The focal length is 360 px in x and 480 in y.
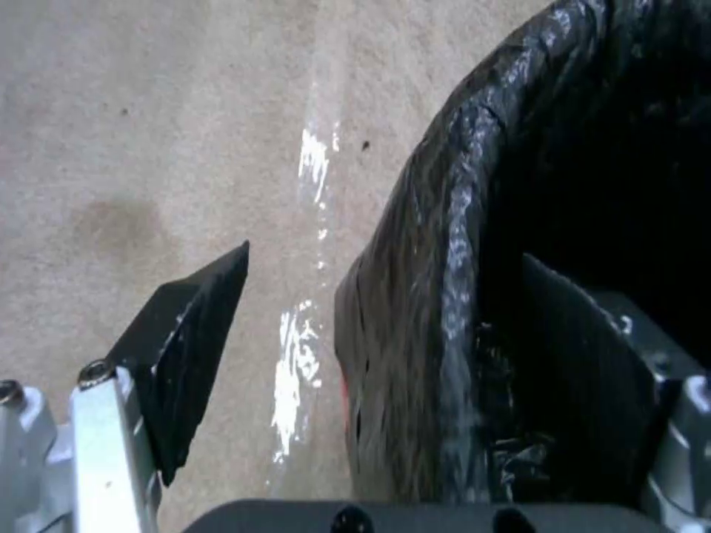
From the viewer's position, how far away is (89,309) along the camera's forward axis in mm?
338

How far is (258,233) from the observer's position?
0.390m

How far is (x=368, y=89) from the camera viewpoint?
47.3 centimetres

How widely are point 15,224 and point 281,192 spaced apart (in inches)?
10.03

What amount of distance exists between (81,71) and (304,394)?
1.222ft

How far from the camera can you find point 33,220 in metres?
0.351

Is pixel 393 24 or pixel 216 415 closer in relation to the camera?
pixel 216 415

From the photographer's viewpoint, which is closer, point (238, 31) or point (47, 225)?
point (47, 225)

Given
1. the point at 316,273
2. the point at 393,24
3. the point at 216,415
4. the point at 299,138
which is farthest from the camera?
the point at 393,24

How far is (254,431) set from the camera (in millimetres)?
334

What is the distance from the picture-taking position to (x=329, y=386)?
14.15 inches

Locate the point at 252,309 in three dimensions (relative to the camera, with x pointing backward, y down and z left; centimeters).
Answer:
(-36.7, 3.3, 10.4)

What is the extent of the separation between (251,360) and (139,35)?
33.2 centimetres

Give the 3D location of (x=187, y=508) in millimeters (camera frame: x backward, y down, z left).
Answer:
(-308, 157, 144)

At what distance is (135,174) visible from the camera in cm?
38.4

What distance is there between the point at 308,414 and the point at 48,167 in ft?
1.074

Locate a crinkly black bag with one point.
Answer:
(444, 244)

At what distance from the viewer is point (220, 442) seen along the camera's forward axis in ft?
1.071
